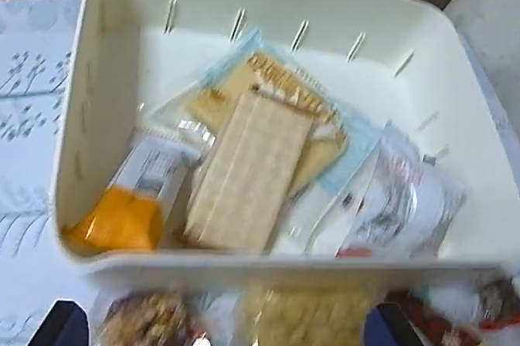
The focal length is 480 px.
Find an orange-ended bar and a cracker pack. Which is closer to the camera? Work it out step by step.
Orange-ended bar: pixel (118, 218), depth ≈ 25.5 cm
Cracker pack: pixel (246, 174), depth ≈ 32.0 cm
Depths: 25.5 < 32.0
Closer to the camera: orange-ended bar
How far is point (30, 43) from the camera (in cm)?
36.7
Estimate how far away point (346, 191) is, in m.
0.37
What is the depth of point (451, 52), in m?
0.38
